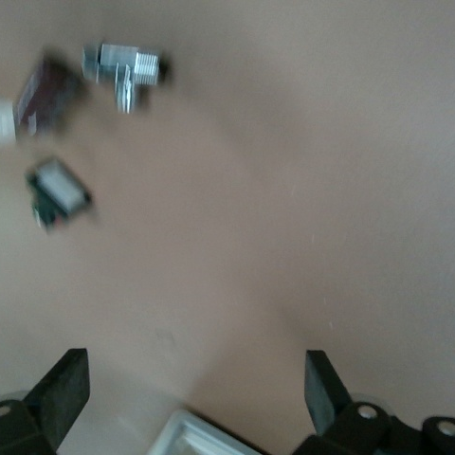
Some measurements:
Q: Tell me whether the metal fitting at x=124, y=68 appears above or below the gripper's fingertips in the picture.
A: above
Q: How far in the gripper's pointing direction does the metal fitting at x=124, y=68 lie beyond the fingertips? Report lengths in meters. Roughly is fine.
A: 0.10 m
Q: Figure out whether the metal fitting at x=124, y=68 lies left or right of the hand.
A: left
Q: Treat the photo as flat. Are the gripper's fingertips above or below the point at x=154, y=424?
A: above
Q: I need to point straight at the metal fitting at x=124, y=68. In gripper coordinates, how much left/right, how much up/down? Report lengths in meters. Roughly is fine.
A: left 0.06 m / up 0.17 m
